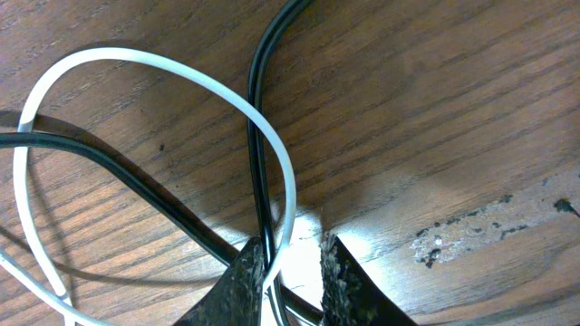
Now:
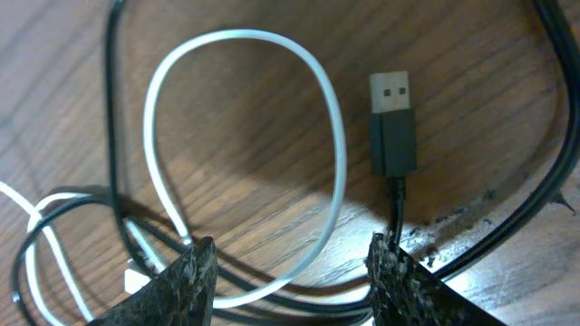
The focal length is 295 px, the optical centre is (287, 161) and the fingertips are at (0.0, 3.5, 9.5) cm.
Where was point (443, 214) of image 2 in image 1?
[456, 215]
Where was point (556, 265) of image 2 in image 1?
[541, 265]
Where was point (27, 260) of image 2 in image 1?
out of view
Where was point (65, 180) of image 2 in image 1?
out of view
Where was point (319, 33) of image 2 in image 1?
out of view
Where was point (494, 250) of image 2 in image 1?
[493, 251]
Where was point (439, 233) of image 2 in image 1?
[448, 234]
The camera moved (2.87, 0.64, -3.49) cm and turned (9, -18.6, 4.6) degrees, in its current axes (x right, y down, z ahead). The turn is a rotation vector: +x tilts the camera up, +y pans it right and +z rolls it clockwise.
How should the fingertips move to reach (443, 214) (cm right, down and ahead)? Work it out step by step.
Same point in image 1: (456, 215)
Lens distortion: small
With the camera's turn undone = (456, 215) rotated by (-9, 18.6, -4.6) degrees = (642, 267)
Shift in x = 642 - 443 = 199 px
Pixels from centre = 642 - 287 = 355 px
Depth = (focal length × move right - pixels from centre × move ahead) / shift = (295 × 2.87 - 355 × (-3.49)) / 199 = (846.65 - (-1238.95)) / 199 = 2085.6 / 199 = 10.5 cm
Right of the camera = (x - centre x) × depth / focal length = (443 - 287) × 10.5 / 295 = 5.6 cm
Down from the camera = (y - centre y) × depth / focal length = (214 - 161) × 10.5 / 295 = 1.9 cm
Offset = (right, down, depth) - fingertips = (5.6, 1.9, 10.5) - (0.0, 3.5, 9.5) = (5.6, -1.6, 1.0) cm
Between the fingers? no
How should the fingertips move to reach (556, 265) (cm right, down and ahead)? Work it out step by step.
Same point in image 1: (541, 265)
Lens distortion: small
With the camera's turn undone = (541, 265) rotated by (-9, 18.6, -4.6) degrees = (847, 354)
Shift in x = 847 - 556 = 291 px
Pixels from centre = 847 - 287 = 560 px
Depth = (focal length × move right - pixels from centre × move ahead) / shift = (295 × 2.87 - 560 × (-3.49)) / 291 = (846.65 - (-1954.4)) / 291 = 2801.05 / 291 = 9.6 cm
Right of the camera = (x - centre x) × depth / focal length = (556 - 287) × 9.6 / 295 = 8.8 cm
Down from the camera = (y - centre y) × depth / focal length = (265 - 161) × 9.6 / 295 = 3.4 cm
Offset = (right, down, depth) - fingertips = (8.8, 3.4, 9.6) - (0.0, 3.5, 9.5) = (8.8, -0.1, 0.1) cm
Between the fingers? no
